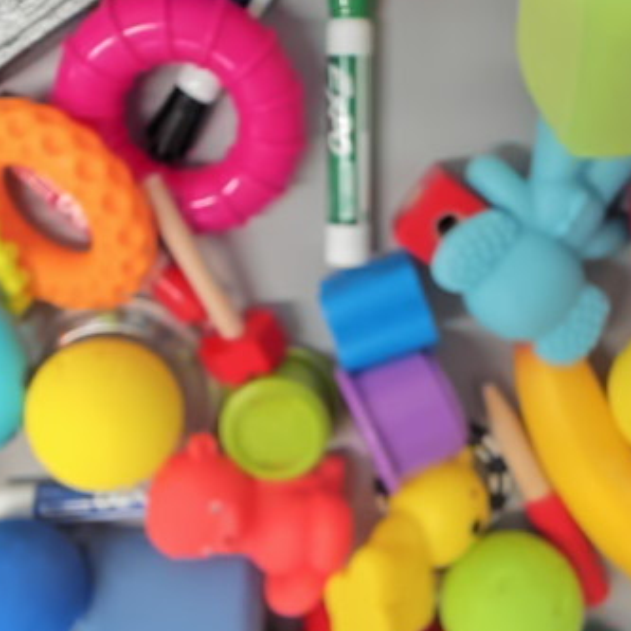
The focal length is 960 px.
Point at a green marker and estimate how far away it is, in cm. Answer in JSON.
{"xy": [349, 101], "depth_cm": 36.8}
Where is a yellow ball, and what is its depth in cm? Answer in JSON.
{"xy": [105, 414], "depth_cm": 36.5}
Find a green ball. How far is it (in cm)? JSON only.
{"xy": [512, 601], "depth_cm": 39.6}
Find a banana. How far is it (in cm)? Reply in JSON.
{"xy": [626, 499], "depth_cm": 39.8}
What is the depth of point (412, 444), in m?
0.38
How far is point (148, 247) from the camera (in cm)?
36.2
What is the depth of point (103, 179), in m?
0.34
